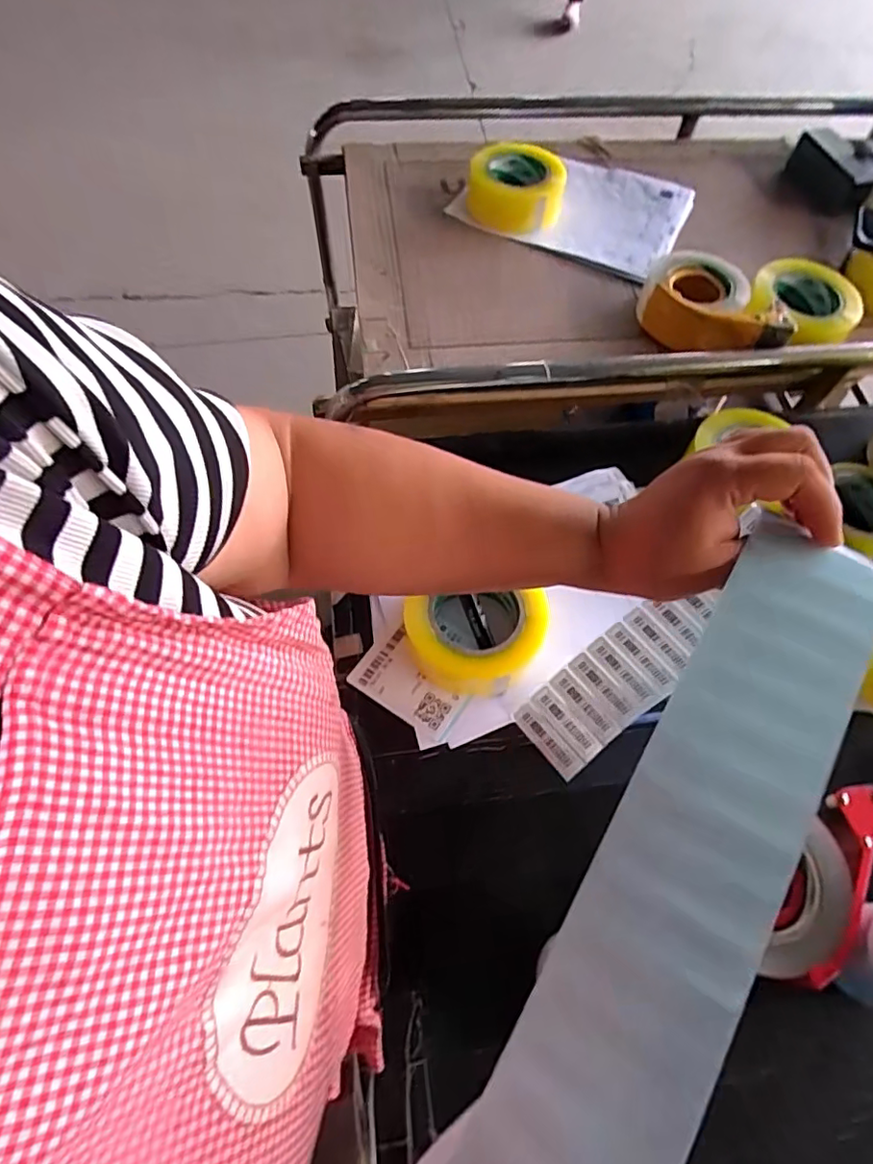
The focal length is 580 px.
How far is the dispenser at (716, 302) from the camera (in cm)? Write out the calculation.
Endpoints: (640, 328), (795, 324)
Actual size: about 18.5 cm
Apparent size = sqrt((795 - 640)^2 + (328 - 324)^2) = 155 px
Distance = focal length * actual size / apparent size = 580 * 18.5 / 155 = 69.2 cm
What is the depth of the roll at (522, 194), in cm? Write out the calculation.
Endpoints: (465, 188), (565, 188)
Actual size: about 13.5 cm
Apparent size = 565 - 465 = 100 px
Distance = focal length * actual size / apparent size = 580 * 13.5 / 100 = 78.3 cm
